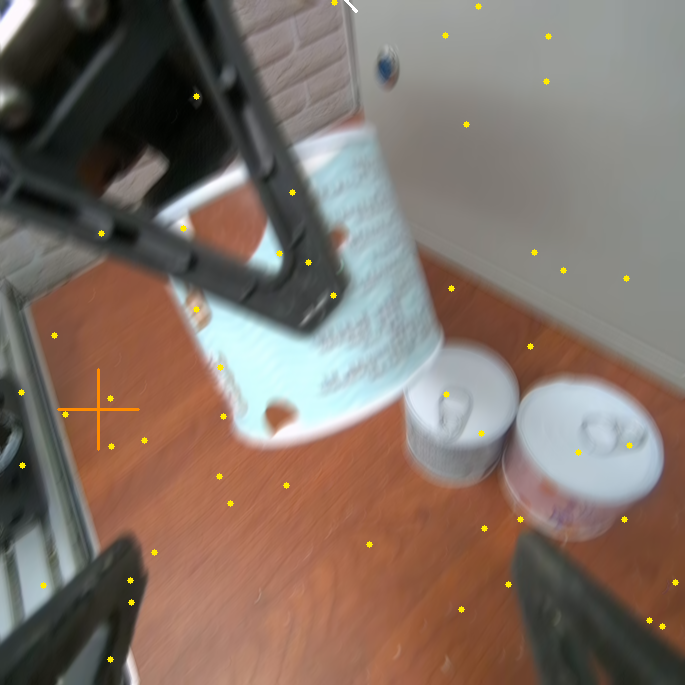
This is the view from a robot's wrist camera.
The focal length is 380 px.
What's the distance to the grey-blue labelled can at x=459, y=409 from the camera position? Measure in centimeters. 25.5 cm.
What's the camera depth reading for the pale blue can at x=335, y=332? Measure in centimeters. 9.3 cm.
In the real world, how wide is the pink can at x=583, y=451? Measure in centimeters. 9.4 cm.
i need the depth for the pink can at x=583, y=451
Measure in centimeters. 22.4 cm.
